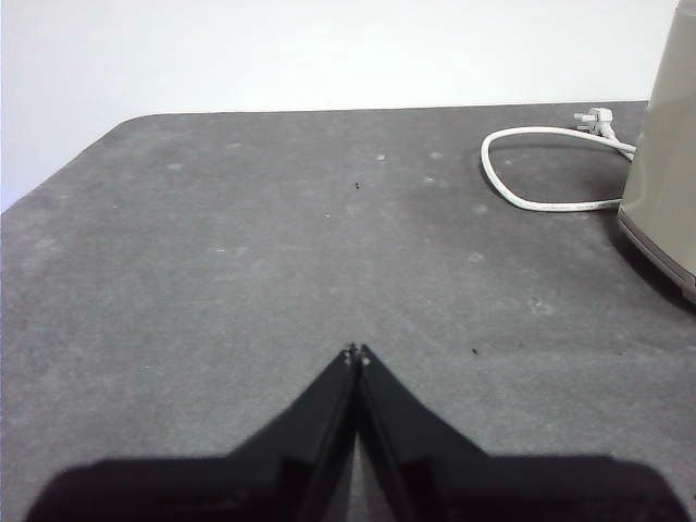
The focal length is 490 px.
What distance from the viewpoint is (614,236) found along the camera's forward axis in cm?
41.6

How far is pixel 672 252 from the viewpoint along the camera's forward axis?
329 mm

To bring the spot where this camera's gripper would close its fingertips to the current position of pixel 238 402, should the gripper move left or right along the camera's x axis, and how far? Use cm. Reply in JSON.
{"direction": "left", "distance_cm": 6.5}

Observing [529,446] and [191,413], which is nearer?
[529,446]

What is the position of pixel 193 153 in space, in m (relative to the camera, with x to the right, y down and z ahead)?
(-0.200, -0.133, 0.610)

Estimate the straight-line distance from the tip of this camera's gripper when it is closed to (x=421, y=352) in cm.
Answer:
17.9

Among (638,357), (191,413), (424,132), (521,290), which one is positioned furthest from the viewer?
(424,132)

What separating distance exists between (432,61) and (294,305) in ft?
1.696

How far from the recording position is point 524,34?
70.3 centimetres

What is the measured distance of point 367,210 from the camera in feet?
1.538

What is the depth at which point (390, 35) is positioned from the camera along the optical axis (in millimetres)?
701

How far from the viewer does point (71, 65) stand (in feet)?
2.309

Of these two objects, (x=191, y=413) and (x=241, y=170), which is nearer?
(x=191, y=413)

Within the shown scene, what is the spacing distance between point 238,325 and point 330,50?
0.514m

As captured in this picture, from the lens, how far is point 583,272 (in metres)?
0.373

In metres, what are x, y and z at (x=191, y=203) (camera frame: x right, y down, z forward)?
(-0.162, -0.057, 0.489)

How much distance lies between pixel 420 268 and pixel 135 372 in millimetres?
211

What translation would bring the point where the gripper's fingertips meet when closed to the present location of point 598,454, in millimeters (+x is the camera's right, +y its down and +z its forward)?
(119, 67, 110)

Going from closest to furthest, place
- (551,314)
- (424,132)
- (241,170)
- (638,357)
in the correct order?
(638,357) → (551,314) → (241,170) → (424,132)

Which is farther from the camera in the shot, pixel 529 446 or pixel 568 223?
pixel 568 223

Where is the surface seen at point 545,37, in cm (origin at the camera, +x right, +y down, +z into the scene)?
(27.0, -32.0, 70.7)

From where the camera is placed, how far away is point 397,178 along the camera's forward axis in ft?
1.737

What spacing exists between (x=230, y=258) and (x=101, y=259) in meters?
0.105

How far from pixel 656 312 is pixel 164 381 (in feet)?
1.042

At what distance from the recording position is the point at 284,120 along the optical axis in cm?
71.3

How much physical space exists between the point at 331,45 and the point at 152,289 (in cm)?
48.7

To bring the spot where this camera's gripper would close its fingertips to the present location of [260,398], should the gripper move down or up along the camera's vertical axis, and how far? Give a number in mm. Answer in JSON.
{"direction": "down", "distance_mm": 50}
